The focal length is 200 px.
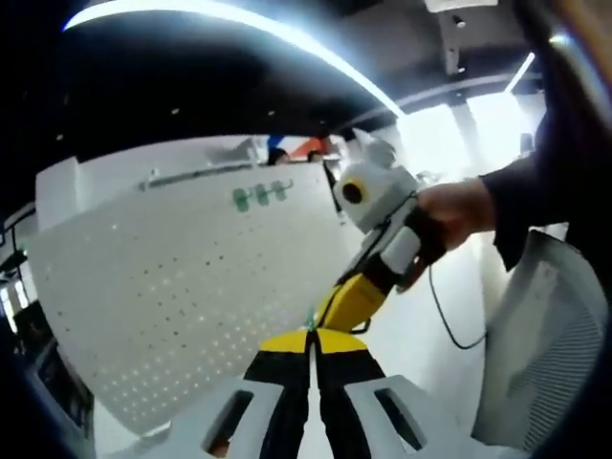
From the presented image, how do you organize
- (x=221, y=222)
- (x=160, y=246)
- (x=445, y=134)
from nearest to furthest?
1. (x=160, y=246)
2. (x=221, y=222)
3. (x=445, y=134)

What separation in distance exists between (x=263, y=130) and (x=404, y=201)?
3.79 metres

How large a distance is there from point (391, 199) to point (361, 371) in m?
0.15

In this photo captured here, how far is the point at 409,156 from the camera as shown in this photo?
4606 millimetres

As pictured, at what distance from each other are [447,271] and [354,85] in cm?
385.9

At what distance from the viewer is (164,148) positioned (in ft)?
6.99

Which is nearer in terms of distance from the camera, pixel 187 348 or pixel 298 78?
pixel 187 348

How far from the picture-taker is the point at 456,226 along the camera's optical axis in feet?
0.56

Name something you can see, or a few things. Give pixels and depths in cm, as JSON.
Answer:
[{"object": "white perforated mounting plate", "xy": [192, 278], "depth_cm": 27.4}, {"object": "white table", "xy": [421, 345], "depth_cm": 26.5}]

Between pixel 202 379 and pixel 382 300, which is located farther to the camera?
pixel 202 379

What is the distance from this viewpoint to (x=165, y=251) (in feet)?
0.81

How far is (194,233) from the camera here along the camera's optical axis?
0.29 metres

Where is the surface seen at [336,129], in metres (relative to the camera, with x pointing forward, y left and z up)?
(4.611, -0.674, 2.614)

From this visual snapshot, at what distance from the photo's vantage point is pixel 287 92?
2606 mm

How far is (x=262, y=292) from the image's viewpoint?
1.213 ft

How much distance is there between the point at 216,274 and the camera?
0.31 metres

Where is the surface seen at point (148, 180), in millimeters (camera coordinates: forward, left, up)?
(1584, 1677, 560)

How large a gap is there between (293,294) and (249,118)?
3.24 meters
